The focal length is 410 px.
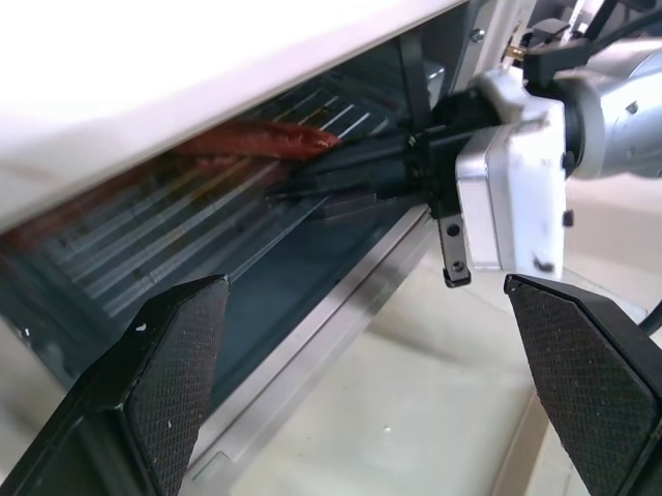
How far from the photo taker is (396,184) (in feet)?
0.628

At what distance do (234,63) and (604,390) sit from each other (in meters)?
0.087

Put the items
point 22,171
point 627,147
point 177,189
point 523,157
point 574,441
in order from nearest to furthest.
point 22,171, point 574,441, point 523,157, point 627,147, point 177,189

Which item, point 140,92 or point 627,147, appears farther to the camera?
point 627,147

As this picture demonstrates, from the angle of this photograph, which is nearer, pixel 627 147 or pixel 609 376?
pixel 609 376

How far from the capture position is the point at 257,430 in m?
0.204

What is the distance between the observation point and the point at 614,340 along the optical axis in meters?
0.067

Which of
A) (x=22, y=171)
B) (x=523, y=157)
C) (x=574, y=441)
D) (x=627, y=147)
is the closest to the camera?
(x=22, y=171)

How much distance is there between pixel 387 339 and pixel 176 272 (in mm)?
129

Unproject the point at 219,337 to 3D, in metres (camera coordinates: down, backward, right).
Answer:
(0.021, -0.096, -0.026)

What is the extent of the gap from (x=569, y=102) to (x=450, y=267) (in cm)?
9.1

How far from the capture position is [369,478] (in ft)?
0.646

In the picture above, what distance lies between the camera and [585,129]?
0.163 meters

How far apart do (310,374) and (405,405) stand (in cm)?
5.5

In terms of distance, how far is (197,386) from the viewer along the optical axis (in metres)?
0.081

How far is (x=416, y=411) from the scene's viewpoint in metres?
0.221

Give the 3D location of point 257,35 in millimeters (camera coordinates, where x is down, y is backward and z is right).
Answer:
(-42, -80, -14)

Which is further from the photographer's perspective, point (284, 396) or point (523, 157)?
point (284, 396)

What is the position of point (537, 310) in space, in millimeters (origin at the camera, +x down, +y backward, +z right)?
(14, -90, 46)

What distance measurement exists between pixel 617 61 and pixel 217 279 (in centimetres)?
17.8

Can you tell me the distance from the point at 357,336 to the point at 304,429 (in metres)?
0.062

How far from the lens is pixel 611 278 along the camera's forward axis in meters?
0.303

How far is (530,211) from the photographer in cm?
11.8
